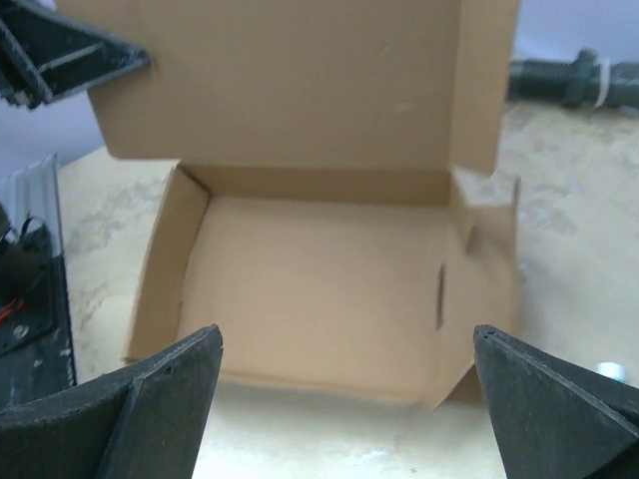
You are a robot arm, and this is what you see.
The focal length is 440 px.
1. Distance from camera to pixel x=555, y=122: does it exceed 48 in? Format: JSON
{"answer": false}
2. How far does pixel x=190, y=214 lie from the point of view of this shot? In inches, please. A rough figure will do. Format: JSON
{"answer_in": 18}
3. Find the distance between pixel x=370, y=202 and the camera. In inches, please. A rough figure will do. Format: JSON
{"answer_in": 17}
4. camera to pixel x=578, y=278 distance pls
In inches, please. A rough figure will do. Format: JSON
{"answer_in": 15}
